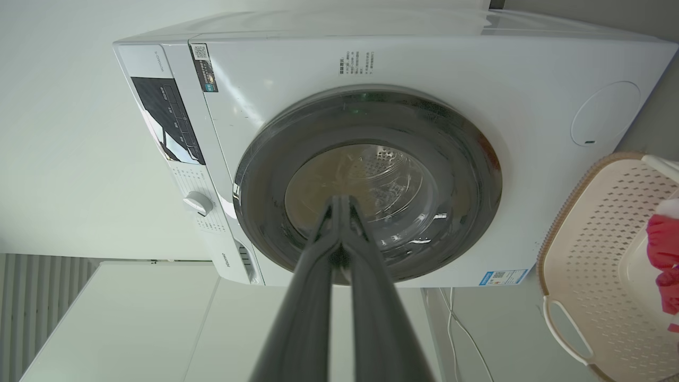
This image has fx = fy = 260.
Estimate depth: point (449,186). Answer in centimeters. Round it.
47 centimeters
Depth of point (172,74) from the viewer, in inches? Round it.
15 inches
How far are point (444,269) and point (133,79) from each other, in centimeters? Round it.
74 centimeters
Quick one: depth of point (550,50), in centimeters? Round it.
35 centimeters
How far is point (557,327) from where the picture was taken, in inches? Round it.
17 inches
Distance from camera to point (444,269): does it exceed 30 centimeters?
yep
